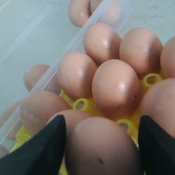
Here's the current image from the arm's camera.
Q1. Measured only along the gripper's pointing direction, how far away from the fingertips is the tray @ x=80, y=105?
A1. 4.8 cm

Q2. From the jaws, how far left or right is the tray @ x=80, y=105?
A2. 2.0 cm left

